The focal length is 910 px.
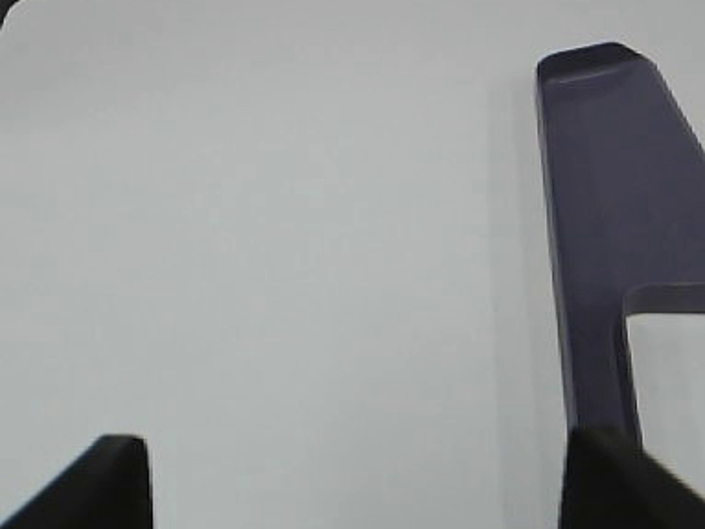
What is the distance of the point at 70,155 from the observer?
0.568 metres

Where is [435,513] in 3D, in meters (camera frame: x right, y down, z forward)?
(0.036, 0.107, 0.393)

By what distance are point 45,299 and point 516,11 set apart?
1.245 feet

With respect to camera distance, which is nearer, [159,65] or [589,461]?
[589,461]

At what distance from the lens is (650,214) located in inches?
19.96

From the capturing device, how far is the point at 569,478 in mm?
116

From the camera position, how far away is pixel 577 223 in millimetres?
506

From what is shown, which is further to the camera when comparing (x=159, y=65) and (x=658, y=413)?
(x=159, y=65)

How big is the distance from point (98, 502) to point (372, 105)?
1.661 ft

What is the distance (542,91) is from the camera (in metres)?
0.582

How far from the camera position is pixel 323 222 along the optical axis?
0.516m

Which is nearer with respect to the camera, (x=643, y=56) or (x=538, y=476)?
(x=538, y=476)

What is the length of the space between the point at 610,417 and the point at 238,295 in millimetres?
198

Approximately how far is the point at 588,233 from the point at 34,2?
452 millimetres

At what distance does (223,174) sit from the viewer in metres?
0.549

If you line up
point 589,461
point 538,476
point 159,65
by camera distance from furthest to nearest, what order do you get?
point 159,65, point 538,476, point 589,461

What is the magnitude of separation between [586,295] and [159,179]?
0.849ft

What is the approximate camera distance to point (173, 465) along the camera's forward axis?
1.368 feet

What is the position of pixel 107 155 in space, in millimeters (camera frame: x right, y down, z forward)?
(-153, -68, 566)

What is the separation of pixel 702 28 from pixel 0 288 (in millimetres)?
482

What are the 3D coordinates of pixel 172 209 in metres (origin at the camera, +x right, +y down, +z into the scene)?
(-0.106, -0.032, 0.531)

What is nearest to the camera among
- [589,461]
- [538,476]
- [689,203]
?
[589,461]

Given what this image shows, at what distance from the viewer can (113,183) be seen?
54.8 cm
